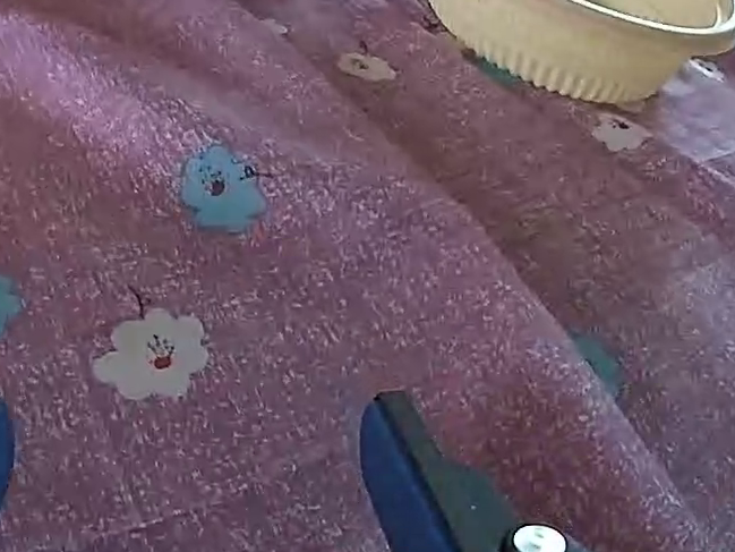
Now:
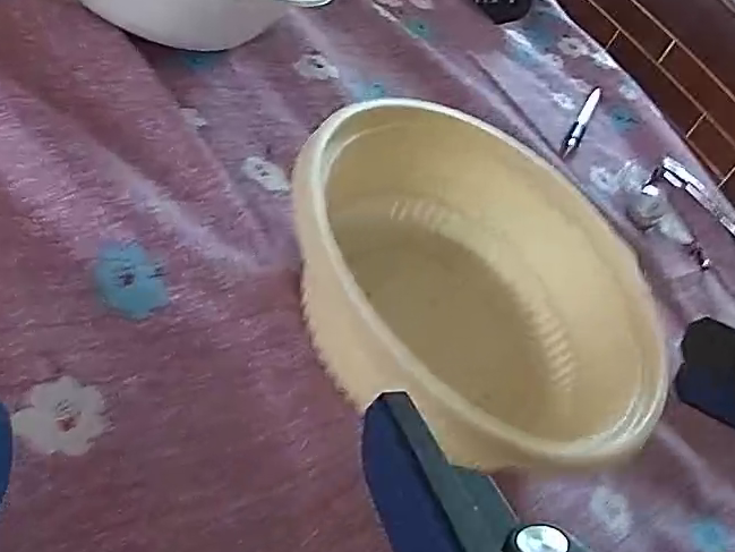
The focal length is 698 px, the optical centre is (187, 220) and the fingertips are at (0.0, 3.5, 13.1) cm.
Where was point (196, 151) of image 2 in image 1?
[279, 51]
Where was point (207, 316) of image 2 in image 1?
[314, 209]
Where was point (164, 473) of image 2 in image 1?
[279, 403]
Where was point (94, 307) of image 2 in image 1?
[182, 230]
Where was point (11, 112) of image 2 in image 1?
[66, 51]
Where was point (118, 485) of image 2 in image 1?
[224, 425]
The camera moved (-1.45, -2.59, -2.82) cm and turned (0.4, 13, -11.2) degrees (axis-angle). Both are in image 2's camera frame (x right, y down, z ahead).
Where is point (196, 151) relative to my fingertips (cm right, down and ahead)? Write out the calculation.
Same point in image 1: (279, 51)
Lens distortion: small
Without the rotation = (279, 51) rotated by (-0.4, -13, 11.2) degrees = (151, 63)
Parallax in y = 63 − 151 = -88 px
Pixels from centre = 63 − 220 = -157 px
Depth = (focal length × move down − pixels from centre × move ahead) ÷ parallax = (698 × (-2.59) − (-157) × (-2.82)) ÷ (-88) = (-1807.82 − 442.74) ÷ (-88) = -2250.56 ÷ (-88) = 25.6 cm
Right of the camera = (x − centre x) × depth ÷ focal length = (196 − 187) × 25.6 ÷ 698 = 0.3 cm
Down from the camera = (y − centre y) × depth ÷ focal length = (151 − 220) × 25.6 ÷ 698 = -2.5 cm
From the fingertips = (right, down, depth) − fingertips = (0.3, -2.5, 25.6) − (0.0, 3.5, 13.1) = (0.3, -6.0, 12.5) cm
Between the fingers? no
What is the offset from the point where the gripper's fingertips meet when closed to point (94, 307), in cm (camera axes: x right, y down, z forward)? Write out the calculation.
Same point in image 1: (182, 230)
Lens distortion: small
Without the rotation = (182, 230) rotated by (-0.4, -13, 11.2) degrees = (19, 218)
Parallax in y = 218 − 307 = -89 px
Pixels from centre = 218 − 220 = -2 px
Depth = (focal length × move down − pixels from centre × move ahead) ÷ parallax = (698 × (-2.59) − (-2) × (-2.82)) ÷ (-89) = (-1807.82 − 5.64) ÷ (-89) = -1813.46 ÷ (-89) = 20.4 cm
Right of the camera = (x − centre x) × depth ÷ focal length = (94 − 187) × 20.4 ÷ 698 = -2.7 cm
Down from the camera = (y − centre y) × depth ÷ focal length = (307 − 220) × 20.4 ÷ 698 = 2.5 cm
From the fingertips = (right, down, depth) − fingertips = (-2.7, 2.5, 20.4) − (0.0, 3.5, 13.1) = (-2.7, -1.0, 7.3) cm
Between the fingers? no
